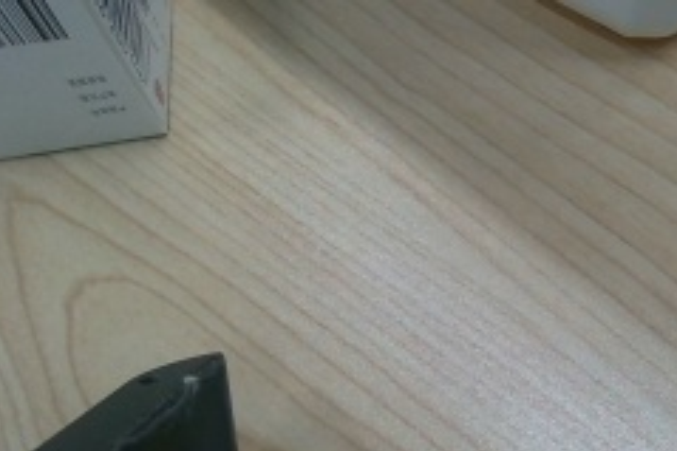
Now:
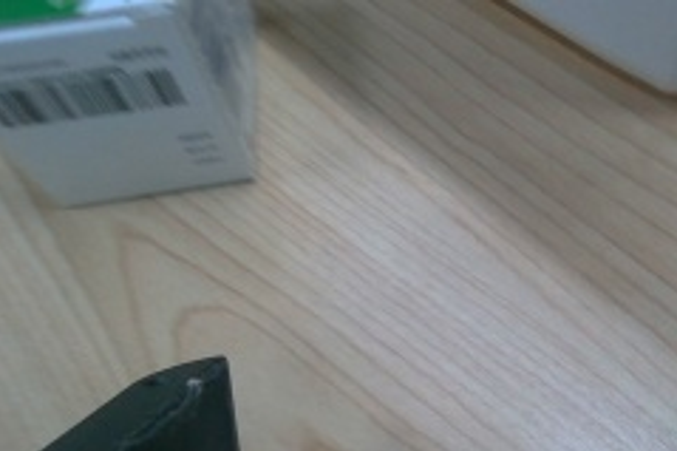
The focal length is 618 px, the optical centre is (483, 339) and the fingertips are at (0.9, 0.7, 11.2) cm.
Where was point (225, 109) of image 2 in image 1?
[121, 49]
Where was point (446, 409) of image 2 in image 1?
[376, 387]
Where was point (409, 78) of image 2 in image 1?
[344, 24]
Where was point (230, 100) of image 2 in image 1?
[132, 41]
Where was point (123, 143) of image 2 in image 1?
[2, 88]
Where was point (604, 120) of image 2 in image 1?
[559, 68]
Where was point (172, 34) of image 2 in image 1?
out of view
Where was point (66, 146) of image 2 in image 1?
out of view
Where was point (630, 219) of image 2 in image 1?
[587, 175]
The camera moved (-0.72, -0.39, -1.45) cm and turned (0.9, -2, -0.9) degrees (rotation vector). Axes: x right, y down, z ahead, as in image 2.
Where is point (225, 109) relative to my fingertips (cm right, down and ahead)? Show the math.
Match in image 1: (121, 49)
Lens distortion: small
Without the rotation = (121, 49) rotated by (-0.9, 2, 0.9) degrees = (156, 61)
Disparity in x = 156 - 225 = -69 px
Pixels from centre = 156 - 483 = -327 px
Depth = (focal length × move right - pixels from centre × move ahead) / disparity = (618 × (-0.72) - (-327) × (-1.45)) / (-69) = (-444.96 - 474.15) / (-69) = -919.11 / (-69) = 13.3 cm
Right of the camera = (x - centre x) × depth / focal length = (225 - 483) × 13.3 / 618 = -5.6 cm
Down from the camera = (y - centre y) × depth / focal length = (109 - 339) × 13.3 / 618 = -4.9 cm
Offset = (right, down, depth) - fingertips = (-5.6, -4.9, 13.3) - (0.9, 0.7, 11.2) = (-6.5, -5.6, 2.1) cm
Is that point where the fingertips would close? no
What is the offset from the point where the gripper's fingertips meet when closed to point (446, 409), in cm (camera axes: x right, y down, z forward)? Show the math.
Match in image 1: (376, 387)
Lens distortion: small
Without the rotation = (376, 387) rotated by (-0.9, 2, 0.9) degrees = (397, 395)
Disparity in x = 397 - 446 = -49 px
Pixels from centre = 397 - 483 = -86 px
Depth = (focal length × move right - pixels from centre × move ahead) / disparity = (618 × (-0.72) - (-86) × (-1.45)) / (-49) = (-444.96 - 124.7) / (-49) = -569.66 / (-49) = 11.6 cm
Right of the camera = (x - centre x) × depth / focal length = (446 - 483) × 11.6 / 618 = -0.7 cm
Down from the camera = (y - centre y) × depth / focal length = (409 - 339) × 11.6 / 618 = 1.3 cm
Offset = (right, down, depth) - fingertips = (-0.7, 1.3, 11.6) - (0.9, 0.7, 11.2) = (-1.6, 0.6, 0.4) cm
Is that point where the fingertips would close? yes
